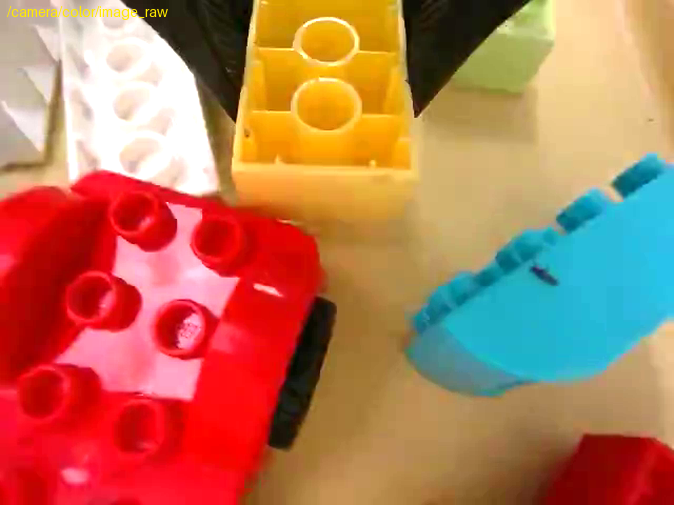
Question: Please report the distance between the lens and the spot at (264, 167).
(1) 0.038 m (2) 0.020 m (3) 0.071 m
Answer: (3) 0.071 m

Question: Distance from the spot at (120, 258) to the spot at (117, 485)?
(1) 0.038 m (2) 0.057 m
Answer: (1) 0.038 m

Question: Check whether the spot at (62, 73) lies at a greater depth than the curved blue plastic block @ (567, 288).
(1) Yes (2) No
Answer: (1) Yes

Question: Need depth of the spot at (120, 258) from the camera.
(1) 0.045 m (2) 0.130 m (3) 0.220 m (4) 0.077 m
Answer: (4) 0.077 m

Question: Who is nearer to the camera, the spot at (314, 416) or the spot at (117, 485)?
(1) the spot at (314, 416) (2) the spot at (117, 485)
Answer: (2) the spot at (117, 485)

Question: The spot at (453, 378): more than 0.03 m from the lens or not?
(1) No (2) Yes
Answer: (2) Yes

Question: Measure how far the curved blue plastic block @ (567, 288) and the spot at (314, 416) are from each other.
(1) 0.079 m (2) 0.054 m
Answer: (2) 0.054 m

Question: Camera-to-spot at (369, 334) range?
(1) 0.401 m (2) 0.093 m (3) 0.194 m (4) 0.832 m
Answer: (2) 0.093 m

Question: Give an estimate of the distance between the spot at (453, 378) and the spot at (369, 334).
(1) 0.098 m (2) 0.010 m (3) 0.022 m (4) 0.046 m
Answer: (3) 0.022 m

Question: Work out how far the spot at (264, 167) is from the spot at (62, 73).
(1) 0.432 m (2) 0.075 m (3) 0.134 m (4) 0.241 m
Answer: (2) 0.075 m

